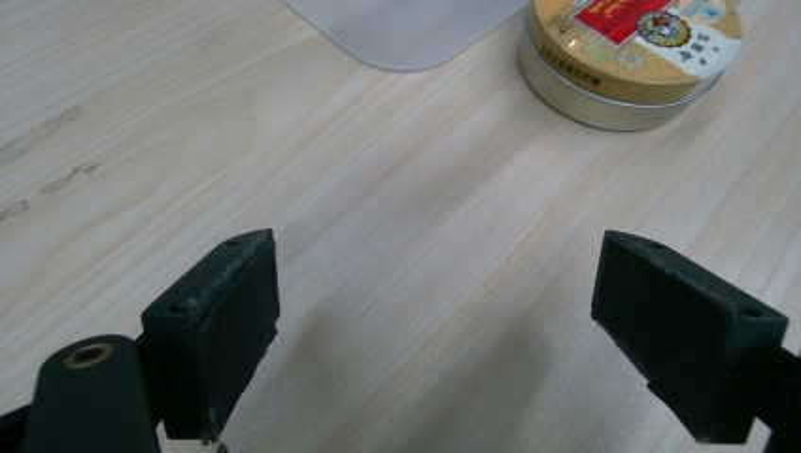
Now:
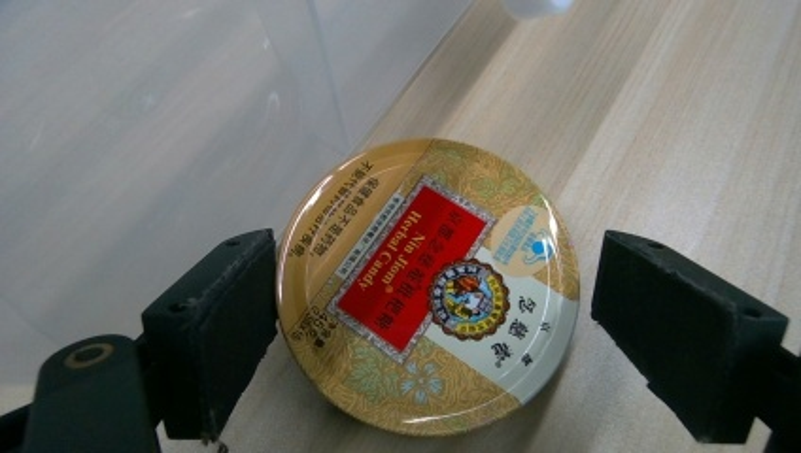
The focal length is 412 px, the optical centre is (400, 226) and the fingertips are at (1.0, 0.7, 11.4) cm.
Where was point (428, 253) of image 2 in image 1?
[635, 4]
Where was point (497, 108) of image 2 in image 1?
out of view
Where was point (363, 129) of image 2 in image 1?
out of view
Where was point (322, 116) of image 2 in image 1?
out of view
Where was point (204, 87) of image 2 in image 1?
out of view
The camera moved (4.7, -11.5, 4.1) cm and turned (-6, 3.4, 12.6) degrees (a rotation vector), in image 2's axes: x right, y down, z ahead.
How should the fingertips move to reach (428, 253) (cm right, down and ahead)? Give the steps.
Same point in image 1: (635, 4)
Lens distortion: small
With the camera's turn undone = (635, 4) rotated by (6, -3.4, -12.6) degrees = (559, -94)
Shift in y = -94 − 253 = -347 px
Pixels from centre = -94 − 226 = -320 px
Depth = (focal length × move down − pixels from centre × move ahead) / shift = (412 × (-11.5) − (-320) × 4.1) / (-347) = (-4738 − (-1312)) / (-347) = -3426 / (-347) = 9.9 cm
Right of the camera = (x − centre x) × depth / focal length = (428 − 400) × 9.9 / 412 = 0.7 cm
Down from the camera = (y − centre y) × depth / focal length = (253 − 226) × 9.9 / 412 = 0.6 cm
From the fingertips = (right, down, depth) − fingertips = (0.7, 0.6, 9.9) − (1.0, 0.7, 11.4) = (-0.3, -0.1, -1.5) cm
Between the fingers? yes
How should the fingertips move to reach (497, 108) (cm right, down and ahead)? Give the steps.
Same point in image 1: out of view, so can't triangulate
Estimated depth ≈ 13.9 cm
Right of the camera = (x − centre x) × depth / focal length = (497 − 400) × 13.9 / 412 = 3.3 cm
Down from the camera = (y − centre y) × depth / focal length = (108 − 226) × 13.9 / 412 = -4.0 cm
From the fingertips = (right, down, depth) − fingertips = (3.3, -4.0, 13.9) − (1.0, 0.7, 11.4) = (2.3, -4.7, 2.5) cm
Between the fingers? no
